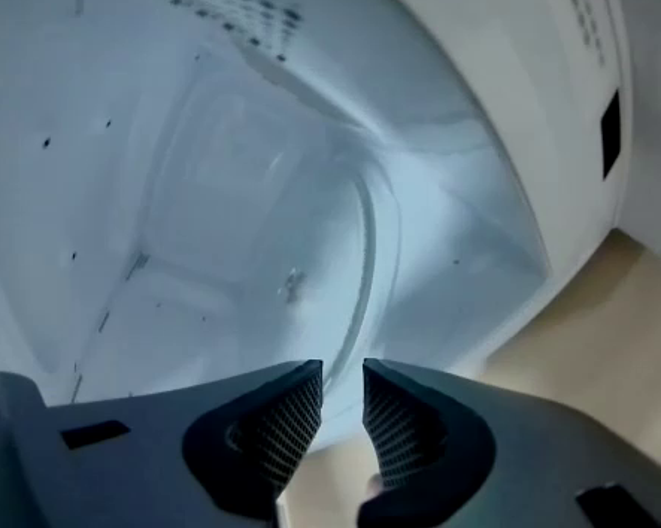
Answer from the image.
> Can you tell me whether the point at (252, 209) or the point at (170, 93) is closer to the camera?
the point at (170, 93)
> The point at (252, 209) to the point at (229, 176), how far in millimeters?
52 millimetres
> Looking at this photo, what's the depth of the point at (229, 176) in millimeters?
247 millimetres
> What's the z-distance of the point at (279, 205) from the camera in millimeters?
286 millimetres
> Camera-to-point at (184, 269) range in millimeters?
300 millimetres
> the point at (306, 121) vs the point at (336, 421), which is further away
the point at (306, 121)
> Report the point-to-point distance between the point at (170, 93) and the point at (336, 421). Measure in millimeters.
299 millimetres
